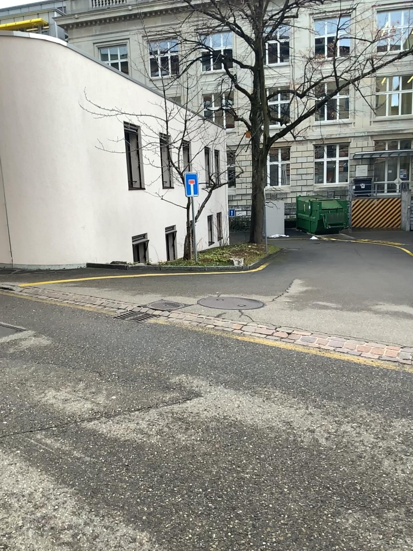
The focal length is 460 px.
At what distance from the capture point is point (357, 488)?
7.95 feet

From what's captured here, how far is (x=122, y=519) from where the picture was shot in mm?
2201

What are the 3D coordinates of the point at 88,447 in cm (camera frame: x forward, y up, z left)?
(279, -108, 72)

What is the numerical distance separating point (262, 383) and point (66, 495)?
1.83 metres

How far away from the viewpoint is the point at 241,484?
245 cm

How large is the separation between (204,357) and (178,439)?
1.46 m

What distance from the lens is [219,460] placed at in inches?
105

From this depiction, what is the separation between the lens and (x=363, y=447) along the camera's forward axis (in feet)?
9.19

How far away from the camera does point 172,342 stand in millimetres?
4750

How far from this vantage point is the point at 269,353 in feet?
14.5

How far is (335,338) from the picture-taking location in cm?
483

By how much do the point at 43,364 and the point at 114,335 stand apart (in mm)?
968

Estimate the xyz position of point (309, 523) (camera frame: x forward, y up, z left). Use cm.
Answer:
(219, -121, -50)

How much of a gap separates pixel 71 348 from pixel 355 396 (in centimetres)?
265

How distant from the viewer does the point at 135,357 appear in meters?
4.30

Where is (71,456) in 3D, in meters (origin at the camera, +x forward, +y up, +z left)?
(2.70, -1.10, 0.79)

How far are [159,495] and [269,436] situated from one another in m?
0.86
